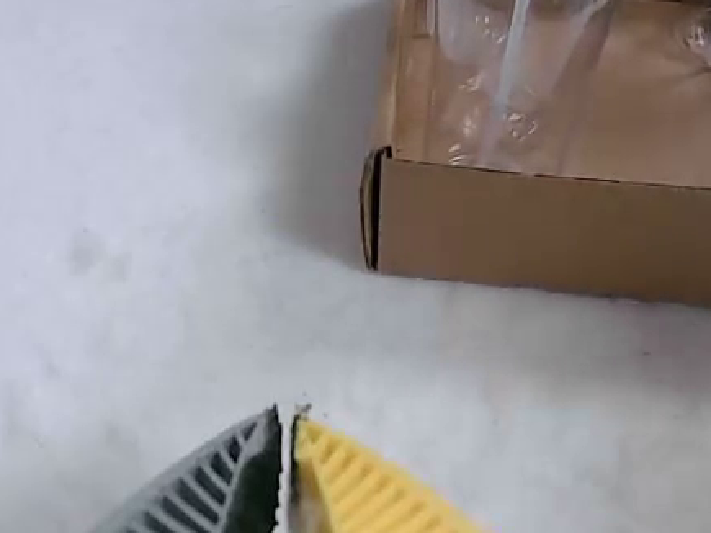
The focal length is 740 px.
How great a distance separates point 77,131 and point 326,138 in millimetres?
87

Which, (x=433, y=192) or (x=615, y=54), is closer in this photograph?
(x=433, y=192)

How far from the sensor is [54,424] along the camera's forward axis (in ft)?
0.64

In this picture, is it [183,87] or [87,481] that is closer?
[87,481]

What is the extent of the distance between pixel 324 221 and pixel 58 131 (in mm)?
103

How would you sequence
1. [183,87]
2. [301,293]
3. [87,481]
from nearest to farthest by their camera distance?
[87,481]
[301,293]
[183,87]

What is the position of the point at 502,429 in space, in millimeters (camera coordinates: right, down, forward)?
(39, 43, 194)

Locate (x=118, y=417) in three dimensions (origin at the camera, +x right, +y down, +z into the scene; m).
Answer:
(-0.063, 0.040, 0.195)

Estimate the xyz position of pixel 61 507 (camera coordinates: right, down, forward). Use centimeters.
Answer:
(-7.3, 6.0, 18.1)

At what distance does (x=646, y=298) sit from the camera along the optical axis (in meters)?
0.22

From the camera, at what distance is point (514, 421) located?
0.20 metres

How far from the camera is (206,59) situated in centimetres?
28.0

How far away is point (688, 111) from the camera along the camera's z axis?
267 millimetres

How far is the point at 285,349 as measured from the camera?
20.8 centimetres

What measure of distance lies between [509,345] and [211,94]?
0.14m

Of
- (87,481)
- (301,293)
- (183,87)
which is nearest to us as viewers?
(87,481)

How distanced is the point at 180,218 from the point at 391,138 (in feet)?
0.27

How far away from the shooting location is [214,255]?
227 millimetres

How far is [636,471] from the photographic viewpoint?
18.8 centimetres

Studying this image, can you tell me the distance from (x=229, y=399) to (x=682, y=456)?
11.8 cm

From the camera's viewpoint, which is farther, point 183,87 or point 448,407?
point 183,87

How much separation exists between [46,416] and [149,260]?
55mm

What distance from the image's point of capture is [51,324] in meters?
0.21
